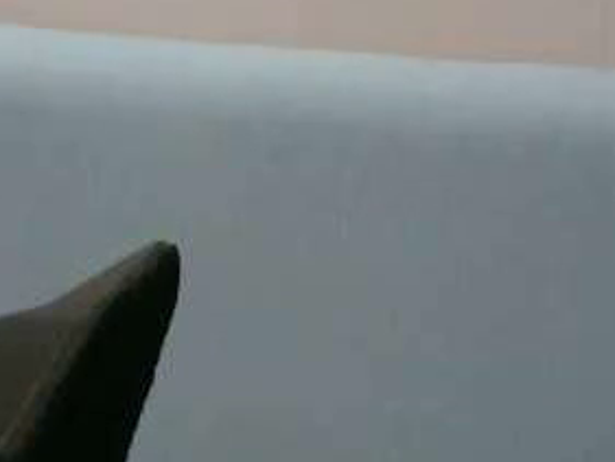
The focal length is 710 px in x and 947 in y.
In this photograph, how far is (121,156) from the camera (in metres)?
0.647

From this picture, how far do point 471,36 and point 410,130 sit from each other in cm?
9.4

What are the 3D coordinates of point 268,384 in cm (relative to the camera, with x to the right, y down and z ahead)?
(-3.4, 10.4, 65.1)

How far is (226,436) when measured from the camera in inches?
26.34

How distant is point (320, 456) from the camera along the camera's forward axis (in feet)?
2.136

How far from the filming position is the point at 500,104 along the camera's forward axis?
0.574 m

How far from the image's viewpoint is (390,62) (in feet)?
1.935

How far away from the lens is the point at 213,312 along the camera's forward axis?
64.9 cm

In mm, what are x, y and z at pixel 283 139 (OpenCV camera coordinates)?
(-19, -57, 611)

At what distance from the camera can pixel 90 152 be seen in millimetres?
653

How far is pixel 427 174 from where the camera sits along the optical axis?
0.588 m

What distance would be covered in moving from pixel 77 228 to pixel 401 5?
12.78 inches

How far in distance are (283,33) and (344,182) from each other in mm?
123

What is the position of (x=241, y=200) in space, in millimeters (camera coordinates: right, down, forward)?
(-55, -19, 628)

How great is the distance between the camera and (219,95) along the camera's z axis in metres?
0.618

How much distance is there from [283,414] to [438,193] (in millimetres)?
209

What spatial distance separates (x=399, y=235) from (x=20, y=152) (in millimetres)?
341

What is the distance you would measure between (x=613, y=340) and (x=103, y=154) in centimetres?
45.6
